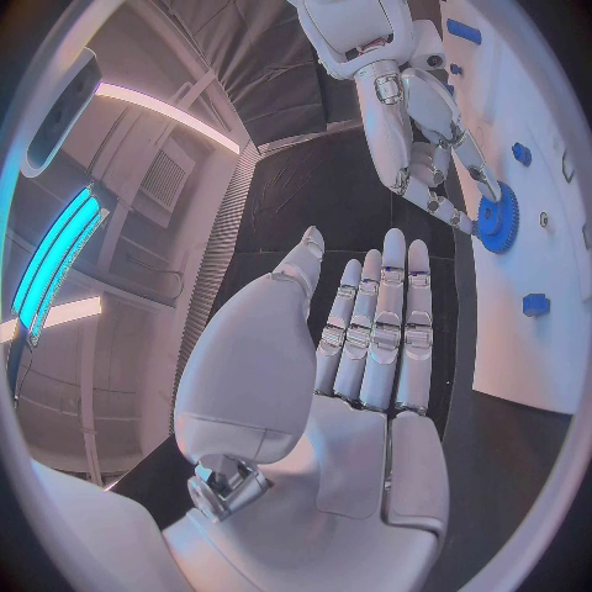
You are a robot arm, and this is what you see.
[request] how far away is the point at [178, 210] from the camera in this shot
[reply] roughly 1.60 m
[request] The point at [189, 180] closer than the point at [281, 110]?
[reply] no
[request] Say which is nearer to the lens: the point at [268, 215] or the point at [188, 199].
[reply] the point at [268, 215]
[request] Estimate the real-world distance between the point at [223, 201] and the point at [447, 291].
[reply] roughly 1.76 m
